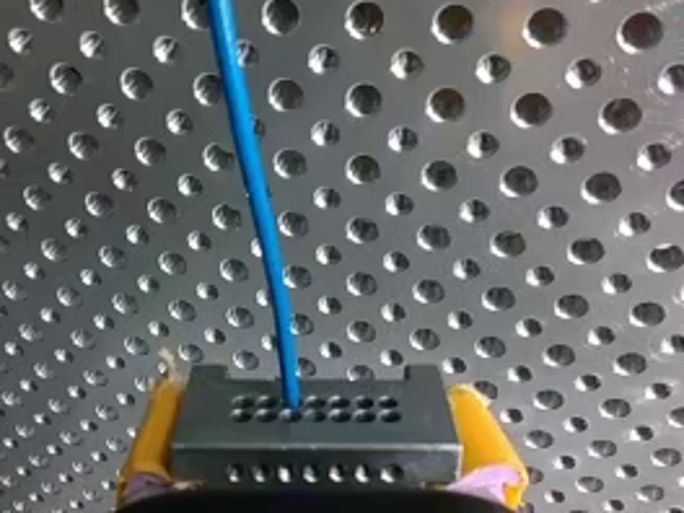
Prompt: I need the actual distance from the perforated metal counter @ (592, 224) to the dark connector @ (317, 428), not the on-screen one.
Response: That's roughly 5.0 in.

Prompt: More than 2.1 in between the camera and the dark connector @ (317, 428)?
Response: yep

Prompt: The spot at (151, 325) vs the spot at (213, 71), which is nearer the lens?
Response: the spot at (213, 71)

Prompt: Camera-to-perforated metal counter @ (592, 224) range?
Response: The depth is 8.2 in.

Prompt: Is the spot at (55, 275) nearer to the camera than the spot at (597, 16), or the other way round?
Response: The spot at (597, 16) is nearer.

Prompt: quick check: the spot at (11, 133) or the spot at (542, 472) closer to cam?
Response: I'd say the spot at (11, 133).

